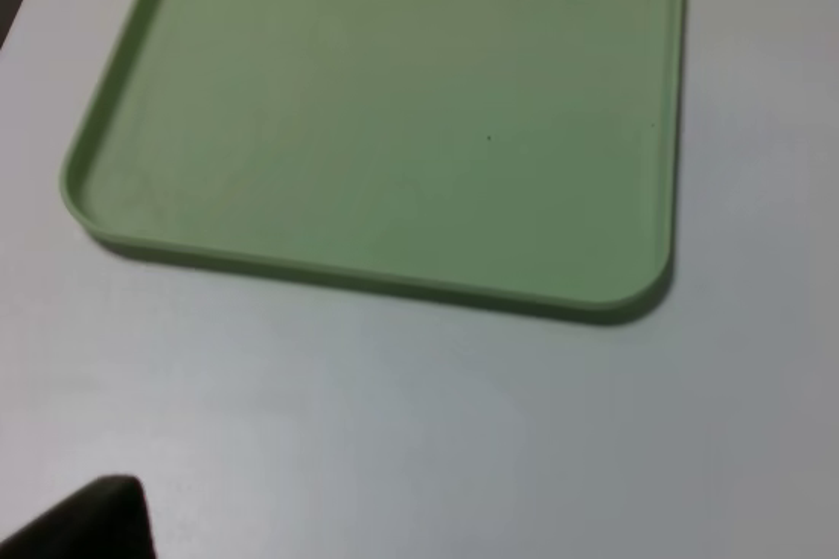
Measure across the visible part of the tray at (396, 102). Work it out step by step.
Actual size ≈ 27.4 cm
Edge pixels: (94, 102), (678, 131)
Apparent size = √((678 - 94)² + (131 - 102)²) = 585 px
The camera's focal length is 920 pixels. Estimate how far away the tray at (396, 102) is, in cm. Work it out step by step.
Depth = focal length · actual size / apparent size = 920 · 27.4 / 585 = 43.1 cm
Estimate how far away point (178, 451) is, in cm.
36.4
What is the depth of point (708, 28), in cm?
47.8
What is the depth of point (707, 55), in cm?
46.9
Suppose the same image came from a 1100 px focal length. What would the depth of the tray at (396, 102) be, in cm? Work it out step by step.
Depth = focal length · actual size / apparent size = 1100 · 27.4 / 585 = 51.5 cm
